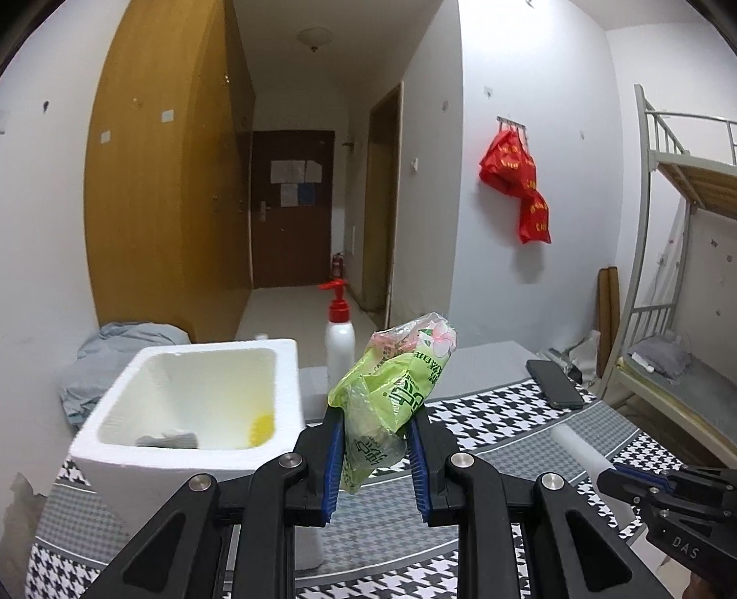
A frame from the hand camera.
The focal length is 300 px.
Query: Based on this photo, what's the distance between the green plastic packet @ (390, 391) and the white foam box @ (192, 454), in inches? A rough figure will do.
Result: Around 5 in, point to point.
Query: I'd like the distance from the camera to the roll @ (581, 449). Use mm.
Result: About 160 mm from the camera.
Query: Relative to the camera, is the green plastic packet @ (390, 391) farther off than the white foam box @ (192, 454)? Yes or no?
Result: no
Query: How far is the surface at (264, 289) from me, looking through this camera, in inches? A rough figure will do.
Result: 147 in from the camera.
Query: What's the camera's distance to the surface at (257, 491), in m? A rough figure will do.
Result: 0.06 m.
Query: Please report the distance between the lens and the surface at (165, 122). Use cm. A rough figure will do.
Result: About 95 cm.
